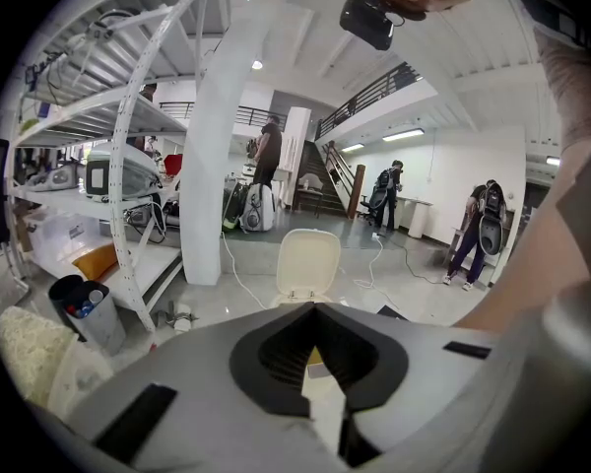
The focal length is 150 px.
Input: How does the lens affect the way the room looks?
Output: The wide-angle lens bends straight lines and leaves the corners dark.
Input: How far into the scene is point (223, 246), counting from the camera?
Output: around 99 cm
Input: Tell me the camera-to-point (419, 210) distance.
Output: around 220 cm
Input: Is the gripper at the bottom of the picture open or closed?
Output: The gripper looks partly open, with a gap between its dark jaws.
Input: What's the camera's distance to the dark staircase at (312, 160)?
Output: around 429 cm
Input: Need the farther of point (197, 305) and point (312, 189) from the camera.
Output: point (312, 189)
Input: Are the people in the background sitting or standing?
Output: Standing
